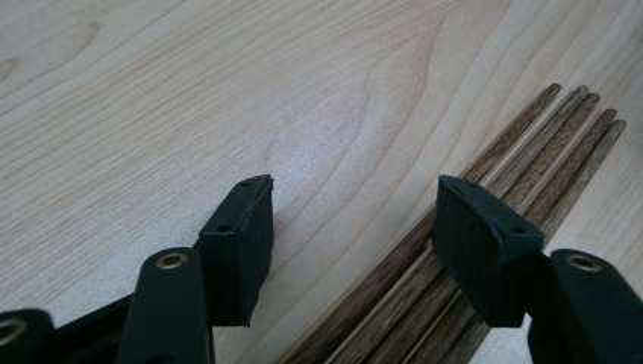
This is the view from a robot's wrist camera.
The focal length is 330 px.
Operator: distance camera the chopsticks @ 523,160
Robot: Around 4.8 inches.
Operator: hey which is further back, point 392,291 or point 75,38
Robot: point 75,38
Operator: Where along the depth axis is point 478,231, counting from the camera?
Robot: 2.8 inches.
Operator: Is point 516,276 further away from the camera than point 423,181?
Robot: No
